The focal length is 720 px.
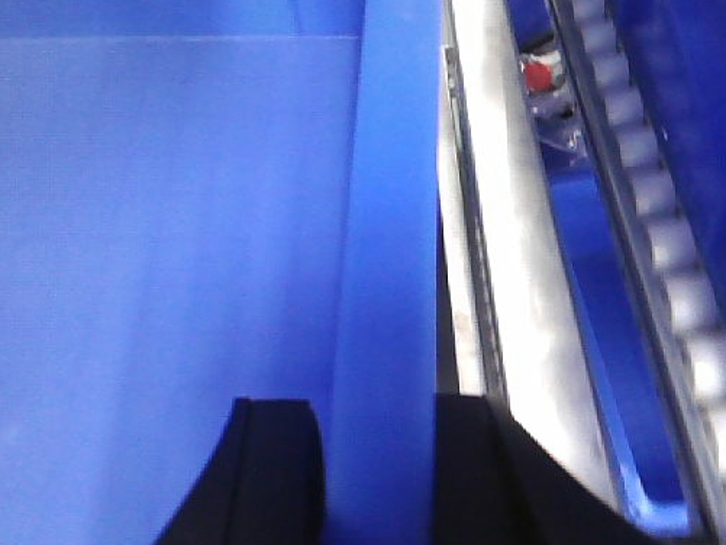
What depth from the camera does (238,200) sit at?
301 mm

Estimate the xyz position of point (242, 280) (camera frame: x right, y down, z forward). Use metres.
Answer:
(-0.048, 0.003, 0.289)

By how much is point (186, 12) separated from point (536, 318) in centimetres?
21.9

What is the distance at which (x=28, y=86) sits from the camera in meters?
0.335

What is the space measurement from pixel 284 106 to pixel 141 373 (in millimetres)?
129

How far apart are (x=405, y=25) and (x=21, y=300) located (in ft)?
0.693

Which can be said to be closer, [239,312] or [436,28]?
[436,28]

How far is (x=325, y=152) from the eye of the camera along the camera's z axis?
304 mm

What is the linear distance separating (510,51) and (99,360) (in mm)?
332

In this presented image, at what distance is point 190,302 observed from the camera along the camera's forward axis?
0.939 feet

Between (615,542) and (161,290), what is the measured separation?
9.42 inches

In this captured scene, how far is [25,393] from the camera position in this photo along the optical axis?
279 millimetres

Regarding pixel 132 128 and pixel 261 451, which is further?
pixel 132 128

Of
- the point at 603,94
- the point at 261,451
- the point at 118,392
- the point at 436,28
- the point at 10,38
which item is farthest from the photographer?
the point at 603,94

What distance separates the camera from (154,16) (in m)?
0.326

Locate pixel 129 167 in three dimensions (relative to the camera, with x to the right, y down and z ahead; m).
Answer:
(-0.101, -0.046, 0.310)

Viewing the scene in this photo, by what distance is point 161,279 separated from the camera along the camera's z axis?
29.0 centimetres

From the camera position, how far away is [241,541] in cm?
7.9

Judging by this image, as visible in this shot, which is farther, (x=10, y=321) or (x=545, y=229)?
(x=545, y=229)

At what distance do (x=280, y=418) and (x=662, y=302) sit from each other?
318mm

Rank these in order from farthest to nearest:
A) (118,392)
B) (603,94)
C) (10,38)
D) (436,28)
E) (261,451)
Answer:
(603,94), (10,38), (118,392), (436,28), (261,451)

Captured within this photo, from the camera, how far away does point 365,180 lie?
136 mm

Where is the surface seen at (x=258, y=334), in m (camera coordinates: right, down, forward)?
(-0.041, 0.024, 0.279)
